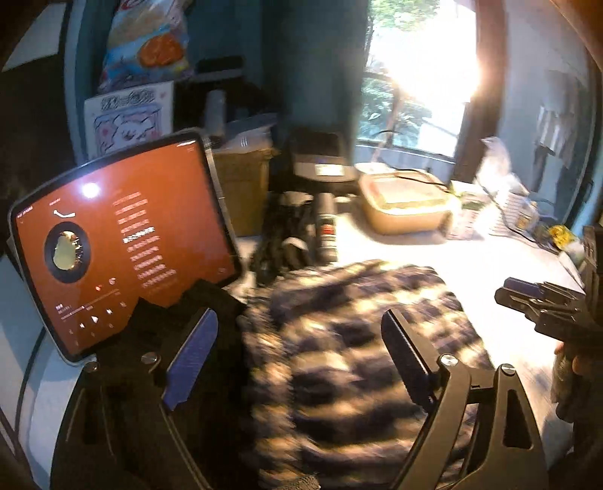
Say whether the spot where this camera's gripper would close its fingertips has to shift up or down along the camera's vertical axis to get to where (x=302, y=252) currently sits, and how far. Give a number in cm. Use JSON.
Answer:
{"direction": "up", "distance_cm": 3.3}

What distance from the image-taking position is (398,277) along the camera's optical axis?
0.692 ft

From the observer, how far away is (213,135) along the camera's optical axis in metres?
0.240

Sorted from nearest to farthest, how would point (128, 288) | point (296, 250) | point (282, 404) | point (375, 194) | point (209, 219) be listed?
point (282, 404), point (128, 288), point (209, 219), point (296, 250), point (375, 194)

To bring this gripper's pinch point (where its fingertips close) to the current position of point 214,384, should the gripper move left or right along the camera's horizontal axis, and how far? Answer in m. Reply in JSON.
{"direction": "left", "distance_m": 0.065}

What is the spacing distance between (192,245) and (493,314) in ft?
1.296

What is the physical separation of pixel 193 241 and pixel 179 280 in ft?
0.137

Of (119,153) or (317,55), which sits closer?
(119,153)

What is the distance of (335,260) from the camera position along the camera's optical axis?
0.285 metres

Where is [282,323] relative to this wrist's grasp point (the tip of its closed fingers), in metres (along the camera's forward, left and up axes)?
(0.024, 0.011, -0.015)

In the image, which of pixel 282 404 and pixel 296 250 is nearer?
pixel 282 404

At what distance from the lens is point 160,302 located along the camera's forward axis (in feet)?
0.644

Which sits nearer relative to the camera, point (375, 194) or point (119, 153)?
point (119, 153)

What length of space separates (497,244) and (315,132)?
17.49 inches

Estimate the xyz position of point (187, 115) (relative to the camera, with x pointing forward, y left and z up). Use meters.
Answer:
(0.244, 0.148, 0.180)

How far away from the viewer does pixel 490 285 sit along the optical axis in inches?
10.82

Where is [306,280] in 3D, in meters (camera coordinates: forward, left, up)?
(0.179, -0.006, -0.023)

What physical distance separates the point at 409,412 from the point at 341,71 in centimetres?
40.7

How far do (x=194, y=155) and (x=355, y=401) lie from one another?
0.252 metres

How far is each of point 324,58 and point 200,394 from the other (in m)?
0.425

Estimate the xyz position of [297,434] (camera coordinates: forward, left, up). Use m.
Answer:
(0.103, 0.001, -0.107)

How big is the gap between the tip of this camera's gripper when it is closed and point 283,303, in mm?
32

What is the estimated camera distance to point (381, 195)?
354mm

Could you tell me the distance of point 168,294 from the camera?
20.3cm

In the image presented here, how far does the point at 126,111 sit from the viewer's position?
17.6cm

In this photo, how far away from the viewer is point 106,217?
0.155 m

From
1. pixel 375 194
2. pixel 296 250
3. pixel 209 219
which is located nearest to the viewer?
pixel 209 219
